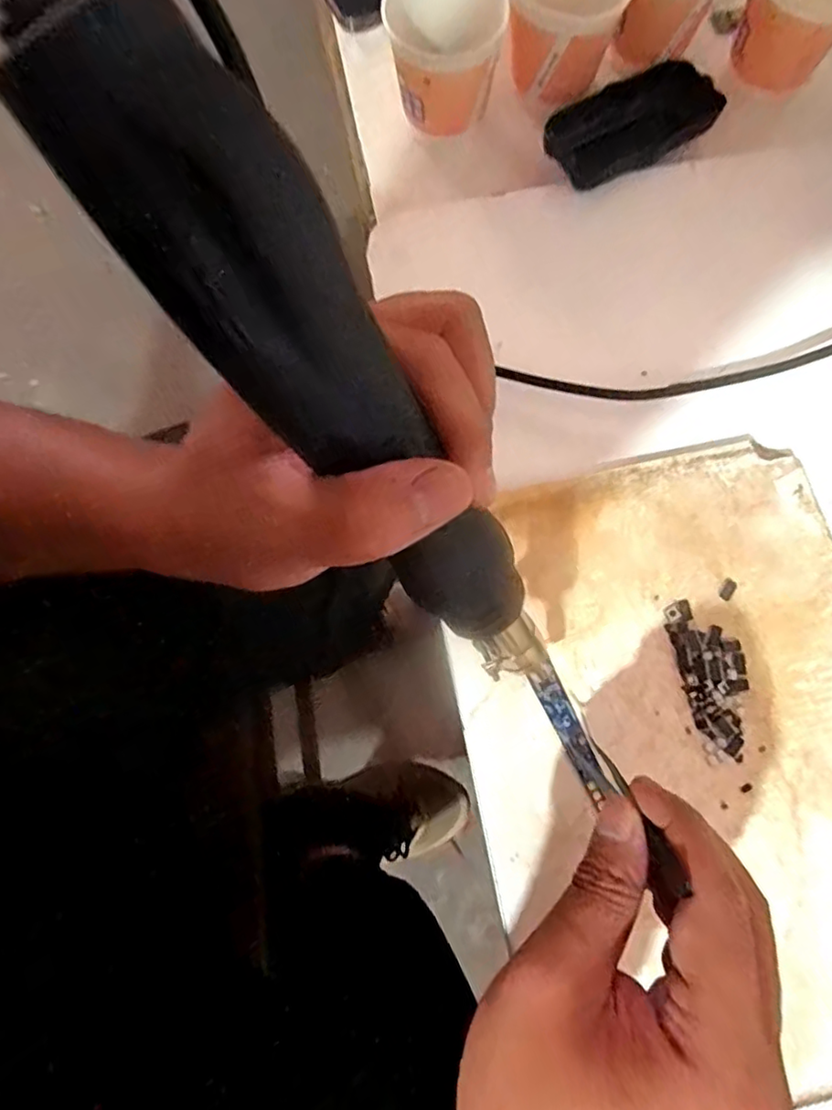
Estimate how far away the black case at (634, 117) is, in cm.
38.7
